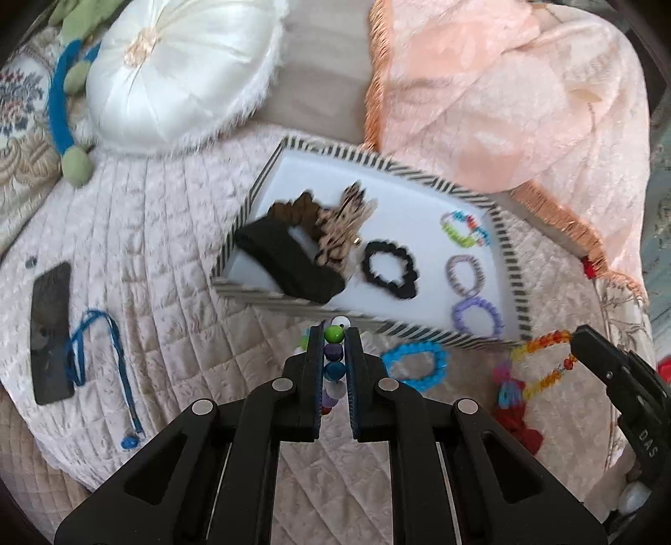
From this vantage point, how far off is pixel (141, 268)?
Measured from the camera, pixel (141, 268) is 20.9 cm away.
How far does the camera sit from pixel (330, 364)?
From the lens, pixel (330, 364) is about 11.3 cm away.
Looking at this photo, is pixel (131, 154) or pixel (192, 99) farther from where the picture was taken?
Checking pixel (131, 154) against pixel (192, 99), the farther from the camera turns out to be pixel (131, 154).
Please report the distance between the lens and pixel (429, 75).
Measured from the camera, pixel (429, 75) is 27.0 cm away.
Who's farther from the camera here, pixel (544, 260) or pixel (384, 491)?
Measured from the camera, the farther of pixel (544, 260) and pixel (384, 491) is pixel (544, 260).
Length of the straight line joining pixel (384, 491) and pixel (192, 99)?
A straight line from pixel (384, 491) to pixel (192, 99) would be 47.3 cm long.
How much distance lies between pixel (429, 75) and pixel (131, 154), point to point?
In the real scene, pixel (429, 75) and pixel (131, 154) are separated by 46.9 cm, point to point.
